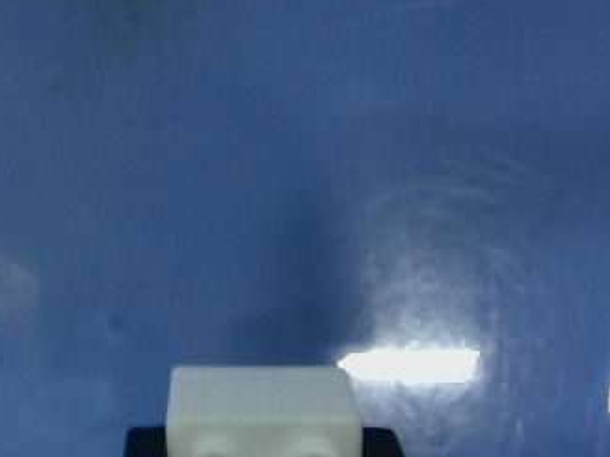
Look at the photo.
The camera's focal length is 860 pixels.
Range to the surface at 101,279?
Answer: About 17.0 cm
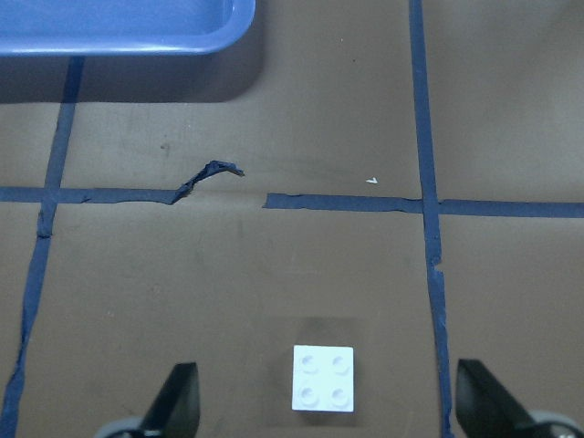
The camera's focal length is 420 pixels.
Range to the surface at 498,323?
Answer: About 24.8 cm
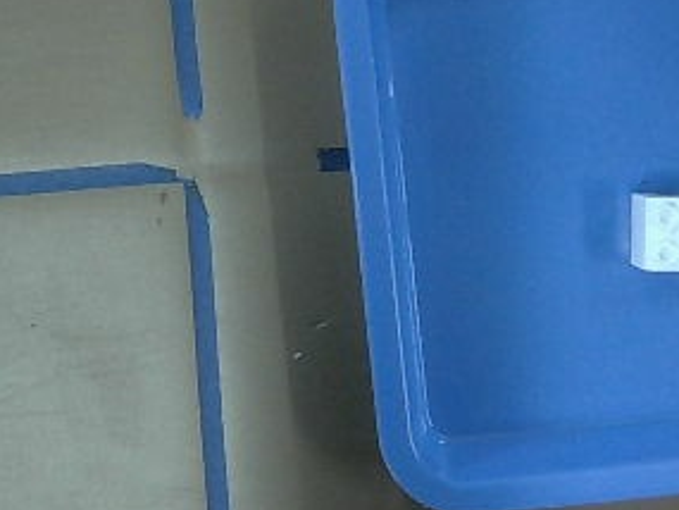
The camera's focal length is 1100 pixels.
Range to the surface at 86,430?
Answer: About 50.7 cm
